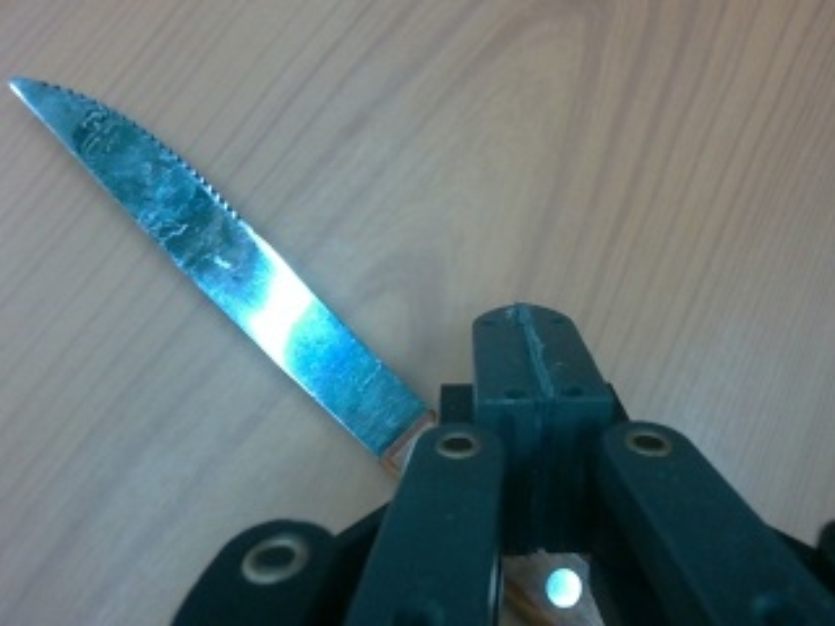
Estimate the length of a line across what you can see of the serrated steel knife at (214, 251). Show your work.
True size ≈ 1.5 cm
Opposite edges: (190, 276), (244, 223)
Size in pixels = sqrt((244 - 190)^2 + (276 - 223)^2) = 76 px
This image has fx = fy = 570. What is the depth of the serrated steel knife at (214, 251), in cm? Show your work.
Depth = focal length * true size / size in pixels = 570 * 1.5 / 76 = 11.2 cm
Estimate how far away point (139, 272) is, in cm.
11.3
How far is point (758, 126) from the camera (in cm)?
14.0
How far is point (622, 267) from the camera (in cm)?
12.5
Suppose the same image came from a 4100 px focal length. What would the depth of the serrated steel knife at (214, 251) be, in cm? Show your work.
Depth = focal length * true size / size in pixels = 4100 * 1.5 / 76 = 80.9 cm
